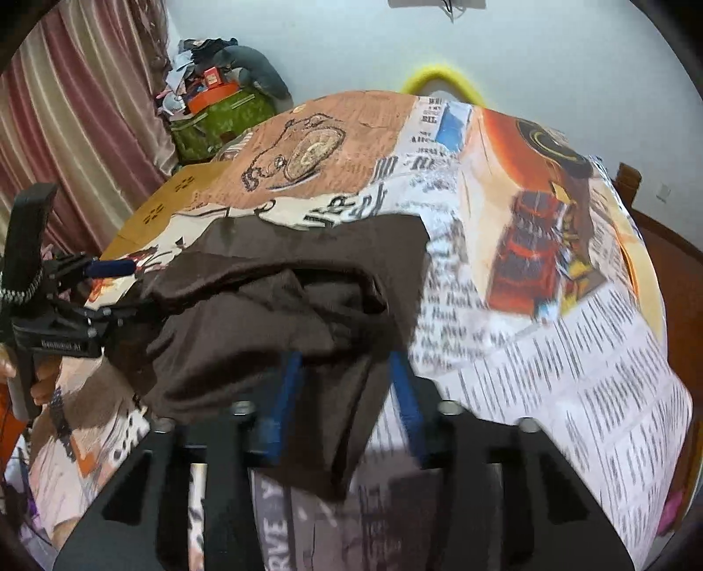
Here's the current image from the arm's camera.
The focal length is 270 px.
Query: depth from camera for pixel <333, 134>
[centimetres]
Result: roughly 44.3 cm
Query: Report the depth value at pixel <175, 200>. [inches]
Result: roughly 24.3 in
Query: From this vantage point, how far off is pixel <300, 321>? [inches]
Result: roughly 5.2 in
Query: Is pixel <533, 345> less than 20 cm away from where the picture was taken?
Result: yes
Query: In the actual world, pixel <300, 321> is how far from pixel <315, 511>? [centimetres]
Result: roughly 10.7 cm
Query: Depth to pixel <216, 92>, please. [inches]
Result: roughly 40.5 in
